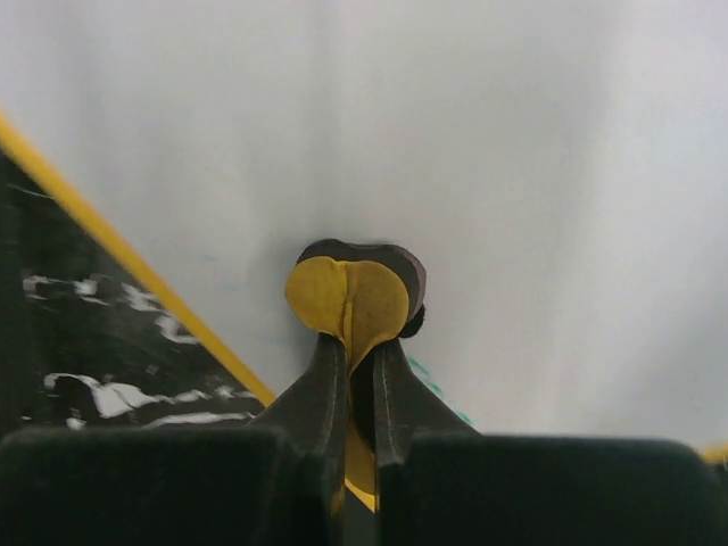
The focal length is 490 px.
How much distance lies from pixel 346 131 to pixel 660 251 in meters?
0.10

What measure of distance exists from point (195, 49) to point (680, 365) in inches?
6.79

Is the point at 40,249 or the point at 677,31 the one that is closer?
the point at 677,31

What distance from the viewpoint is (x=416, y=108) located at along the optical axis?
13.3 cm

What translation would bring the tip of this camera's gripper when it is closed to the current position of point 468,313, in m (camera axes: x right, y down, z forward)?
(0.039, -0.006, 0.005)

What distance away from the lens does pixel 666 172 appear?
0.14 m

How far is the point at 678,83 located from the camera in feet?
0.43

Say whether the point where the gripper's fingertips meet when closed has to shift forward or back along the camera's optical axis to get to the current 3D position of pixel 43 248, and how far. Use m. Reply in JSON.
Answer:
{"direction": "forward", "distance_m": 0.033}

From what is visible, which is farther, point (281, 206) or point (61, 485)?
point (281, 206)

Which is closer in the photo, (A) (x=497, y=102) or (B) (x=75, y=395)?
(A) (x=497, y=102)

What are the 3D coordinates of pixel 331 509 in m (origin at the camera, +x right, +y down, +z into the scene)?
(-0.004, 0.027, 0.056)

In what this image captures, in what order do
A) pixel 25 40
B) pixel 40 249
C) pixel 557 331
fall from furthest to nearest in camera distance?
pixel 40 249 > pixel 557 331 > pixel 25 40

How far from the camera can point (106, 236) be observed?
14.2cm

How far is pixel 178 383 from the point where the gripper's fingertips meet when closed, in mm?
87

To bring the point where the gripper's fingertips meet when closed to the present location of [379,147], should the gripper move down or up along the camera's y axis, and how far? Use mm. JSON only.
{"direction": "up", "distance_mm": 54}

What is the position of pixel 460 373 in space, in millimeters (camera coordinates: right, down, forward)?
(32, 33, 162)

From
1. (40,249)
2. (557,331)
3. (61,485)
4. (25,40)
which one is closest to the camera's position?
(61,485)

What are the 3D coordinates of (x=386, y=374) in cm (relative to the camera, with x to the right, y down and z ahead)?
(0.5, 2.2, 10.6)

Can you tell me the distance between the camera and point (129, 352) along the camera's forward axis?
7.56 inches

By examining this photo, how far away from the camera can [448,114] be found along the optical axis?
133mm

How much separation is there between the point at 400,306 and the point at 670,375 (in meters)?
0.10

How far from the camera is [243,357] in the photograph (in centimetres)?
16.0

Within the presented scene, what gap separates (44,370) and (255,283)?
105 millimetres

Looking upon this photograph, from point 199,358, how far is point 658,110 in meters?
0.18

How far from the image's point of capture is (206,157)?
13.6cm

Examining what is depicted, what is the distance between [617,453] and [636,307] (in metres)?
0.14

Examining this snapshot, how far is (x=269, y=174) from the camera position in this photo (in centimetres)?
13.8
